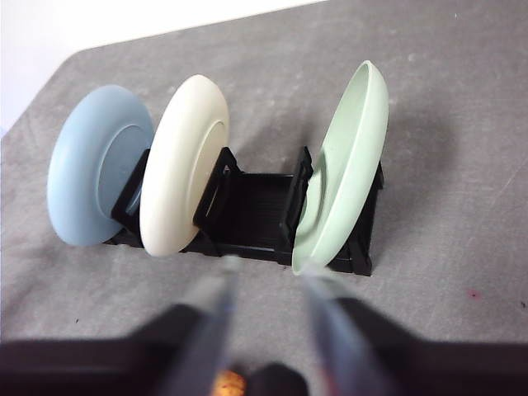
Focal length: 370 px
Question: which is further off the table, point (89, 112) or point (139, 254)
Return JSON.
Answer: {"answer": "point (89, 112)"}

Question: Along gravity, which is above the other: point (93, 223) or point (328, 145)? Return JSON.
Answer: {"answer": "point (93, 223)"}

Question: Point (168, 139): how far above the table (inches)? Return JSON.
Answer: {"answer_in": 7.1}

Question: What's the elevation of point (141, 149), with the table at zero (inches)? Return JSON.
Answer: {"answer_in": 3.4}

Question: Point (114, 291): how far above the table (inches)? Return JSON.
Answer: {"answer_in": 0.0}

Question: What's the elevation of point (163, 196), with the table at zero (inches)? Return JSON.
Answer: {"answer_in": 5.9}

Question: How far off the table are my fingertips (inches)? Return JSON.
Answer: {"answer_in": 9.8}

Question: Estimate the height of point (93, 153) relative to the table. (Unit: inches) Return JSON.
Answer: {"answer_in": 6.0}

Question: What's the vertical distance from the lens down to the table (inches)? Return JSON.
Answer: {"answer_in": 14.4}

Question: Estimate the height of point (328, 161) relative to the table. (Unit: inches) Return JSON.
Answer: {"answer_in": 1.4}

